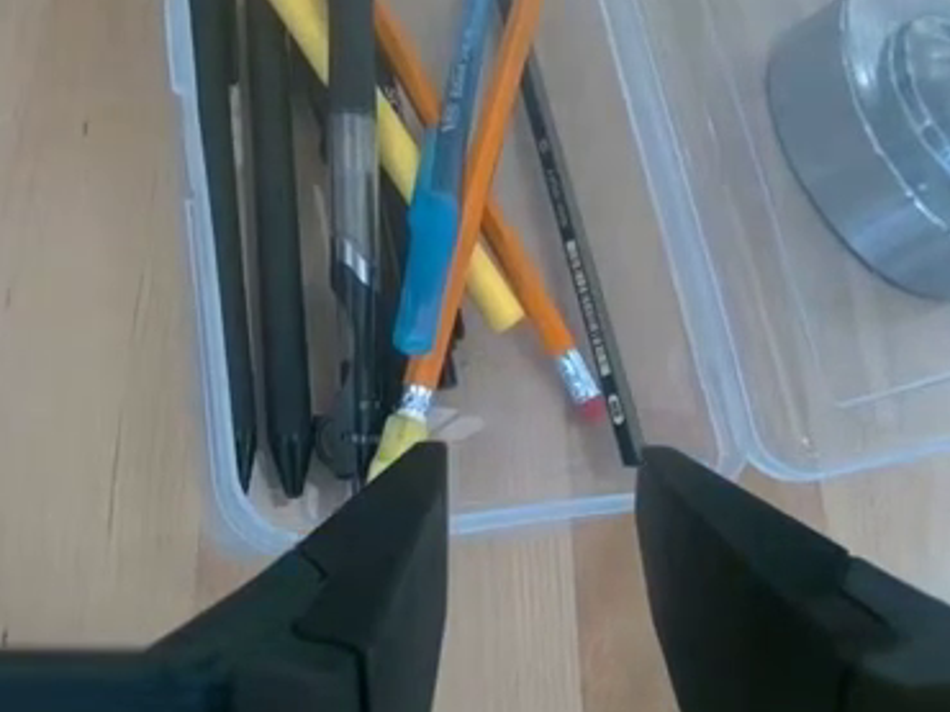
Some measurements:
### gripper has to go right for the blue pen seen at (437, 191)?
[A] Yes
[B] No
B

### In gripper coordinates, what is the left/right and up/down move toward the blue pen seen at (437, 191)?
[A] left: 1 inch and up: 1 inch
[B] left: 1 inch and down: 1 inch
A

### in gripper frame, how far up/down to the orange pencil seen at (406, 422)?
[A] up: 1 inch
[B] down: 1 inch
B

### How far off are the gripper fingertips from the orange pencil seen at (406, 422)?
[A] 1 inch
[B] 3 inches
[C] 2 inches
B

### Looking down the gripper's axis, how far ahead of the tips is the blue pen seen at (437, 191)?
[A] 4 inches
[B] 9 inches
A

